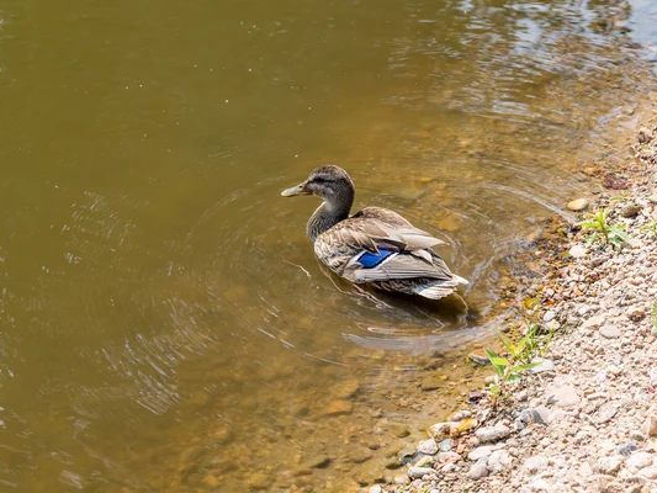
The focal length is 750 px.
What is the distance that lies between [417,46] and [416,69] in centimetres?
76

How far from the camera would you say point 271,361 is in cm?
552

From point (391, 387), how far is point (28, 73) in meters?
6.78

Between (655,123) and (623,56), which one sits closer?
(655,123)

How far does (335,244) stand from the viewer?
21.6 feet

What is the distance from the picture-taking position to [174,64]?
9.77 metres

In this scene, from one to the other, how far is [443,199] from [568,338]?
2.56 metres

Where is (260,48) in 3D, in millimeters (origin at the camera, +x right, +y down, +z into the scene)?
(-921, -2689, 10191)

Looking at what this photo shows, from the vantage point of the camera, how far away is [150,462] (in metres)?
4.81

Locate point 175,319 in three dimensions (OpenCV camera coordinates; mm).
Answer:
(-1200, 576, 5892)

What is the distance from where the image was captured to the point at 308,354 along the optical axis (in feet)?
18.2

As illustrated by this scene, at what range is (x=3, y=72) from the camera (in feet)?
31.1

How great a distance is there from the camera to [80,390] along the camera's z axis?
5.31 metres

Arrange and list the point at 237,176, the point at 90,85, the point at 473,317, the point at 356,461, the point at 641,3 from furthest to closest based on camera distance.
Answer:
the point at 641,3
the point at 90,85
the point at 237,176
the point at 473,317
the point at 356,461

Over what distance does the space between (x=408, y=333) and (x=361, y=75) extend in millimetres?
4819

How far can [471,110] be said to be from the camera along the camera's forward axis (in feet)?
29.0

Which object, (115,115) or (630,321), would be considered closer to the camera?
(630,321)

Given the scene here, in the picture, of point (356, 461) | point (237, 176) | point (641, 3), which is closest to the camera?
point (356, 461)

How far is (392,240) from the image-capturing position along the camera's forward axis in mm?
6322

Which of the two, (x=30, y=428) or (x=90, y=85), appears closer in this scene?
(x=30, y=428)

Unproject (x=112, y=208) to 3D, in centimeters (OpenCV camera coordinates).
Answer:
(-206, -36, 718)

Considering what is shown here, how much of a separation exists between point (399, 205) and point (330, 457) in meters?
3.16

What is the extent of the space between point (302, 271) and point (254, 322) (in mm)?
931
